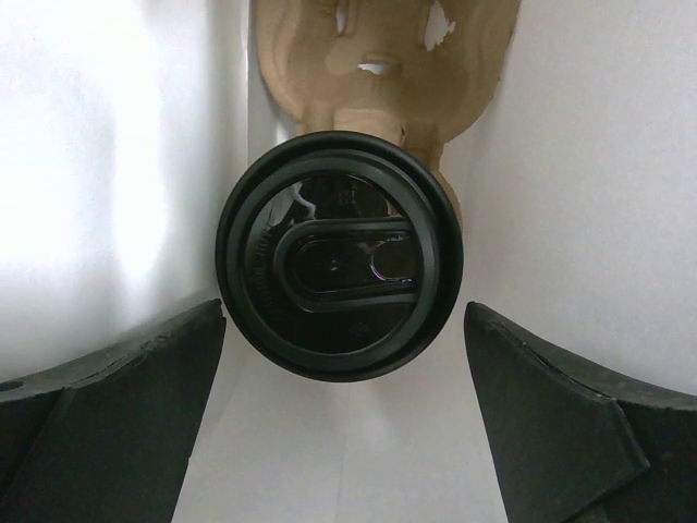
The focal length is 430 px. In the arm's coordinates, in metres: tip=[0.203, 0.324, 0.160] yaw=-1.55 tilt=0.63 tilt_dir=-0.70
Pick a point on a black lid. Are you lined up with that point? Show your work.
Black lid: pixel (340, 242)
Where the gripper would land if lowered straight down: (341, 312)
Error right in the image ~ 0.002 m
Error up in the image ~ 0.024 m
Image right, in the arm's axes = (cos(yaw), sin(yaw)) = (cos(-1.55), sin(-1.55)) = (0.021, -1.000)
Image up, in the arm's axes = (-sin(yaw), cos(yaw)) = (1.000, 0.021)
Move = error right * image right + error up * image up = 0.002 * (0.021, -1.000) + 0.024 * (1.000, 0.021) = (0.024, -0.001) m
Goal = tip + move = (0.203, 0.324) + (0.024, -0.001) = (0.227, 0.323) m
Length of the move = sqrt(0.024**2 + (-0.001)**2) = 0.024 m
Lined up (within 0.02 m)? 0.024 >= 0.02, so no
